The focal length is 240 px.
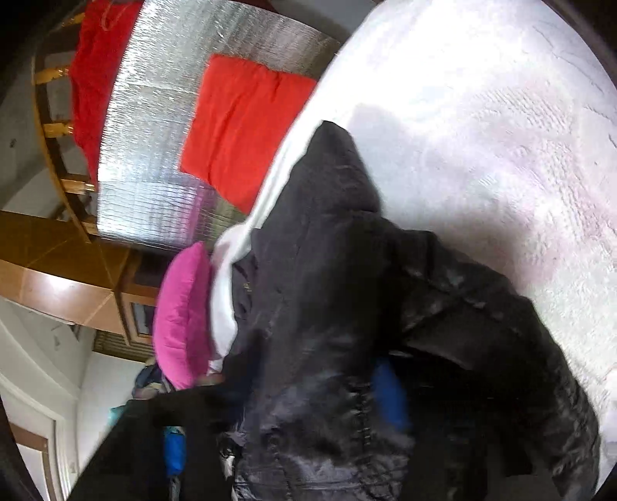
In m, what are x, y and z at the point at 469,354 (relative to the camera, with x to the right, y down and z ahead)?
(0.061, 0.032, 0.074)

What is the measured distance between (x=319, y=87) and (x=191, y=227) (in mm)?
738

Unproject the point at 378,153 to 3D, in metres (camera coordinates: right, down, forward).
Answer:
(0.056, -0.103, 0.184)

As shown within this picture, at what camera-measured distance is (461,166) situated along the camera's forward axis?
0.114m

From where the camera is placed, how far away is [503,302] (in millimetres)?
71

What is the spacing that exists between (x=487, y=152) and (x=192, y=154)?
30.71 inches

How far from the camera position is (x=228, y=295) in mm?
506

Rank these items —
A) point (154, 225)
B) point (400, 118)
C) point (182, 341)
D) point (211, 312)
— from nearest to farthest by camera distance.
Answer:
point (400, 118)
point (182, 341)
point (211, 312)
point (154, 225)

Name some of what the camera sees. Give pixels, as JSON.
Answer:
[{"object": "black jacket", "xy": [328, 308]}]

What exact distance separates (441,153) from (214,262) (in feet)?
1.747

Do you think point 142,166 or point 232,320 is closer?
point 232,320

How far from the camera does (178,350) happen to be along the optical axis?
472mm

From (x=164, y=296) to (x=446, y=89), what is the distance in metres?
0.660

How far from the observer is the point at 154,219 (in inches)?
30.30

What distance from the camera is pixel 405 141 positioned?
15.7cm

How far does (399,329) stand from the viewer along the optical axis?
99 millimetres

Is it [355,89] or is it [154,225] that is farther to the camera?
[154,225]

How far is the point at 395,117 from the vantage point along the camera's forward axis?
0.168m
